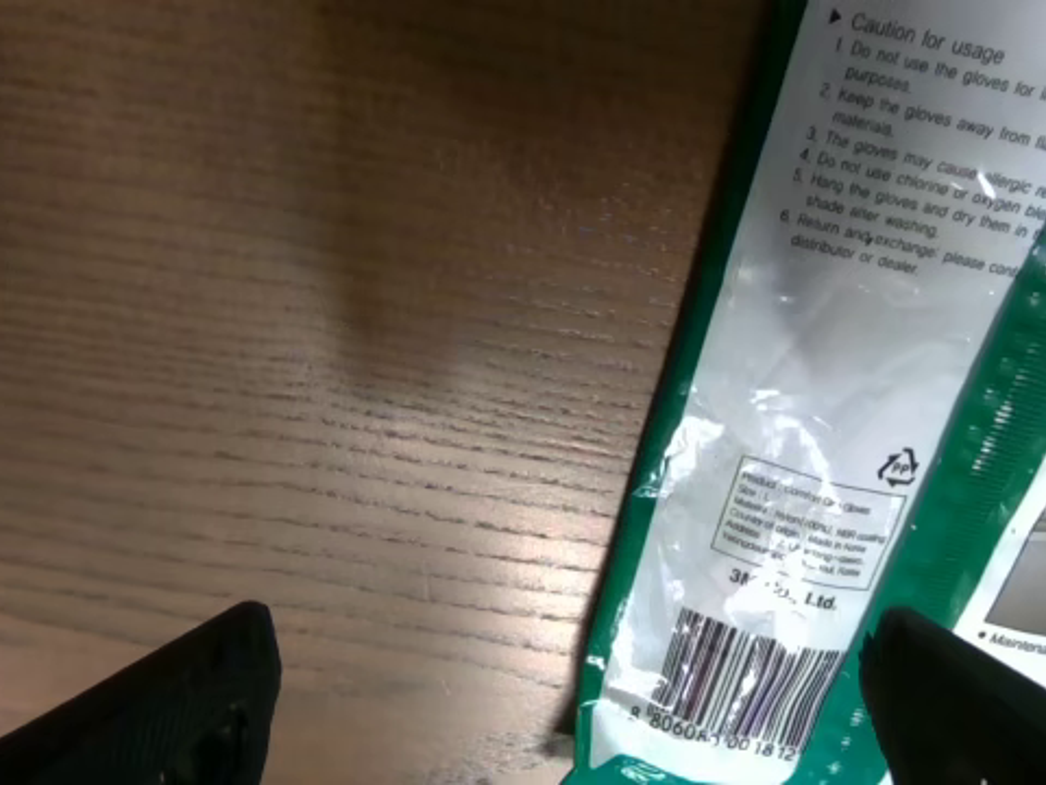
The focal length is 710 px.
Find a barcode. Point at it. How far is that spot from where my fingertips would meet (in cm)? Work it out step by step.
Where the fingertips would meet: at (559, 644), depth ≈ 9.5 cm
Barcode: at (744, 687), depth ≈ 15.8 cm
Ahead = object depth − fingertip depth = 15.8 − 9.5 = 6.3 cm
Right of the fingertips ≈ 4.1 cm
Down from the fingertips ≈ 3.2 cm
Straight-line distance = √(ahead² + right² + down²) = √(6.3² + 4.1² + 3.2²) = 8.2 cm
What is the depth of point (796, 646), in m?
0.153
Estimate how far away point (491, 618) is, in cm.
16.3
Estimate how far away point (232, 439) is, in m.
0.147
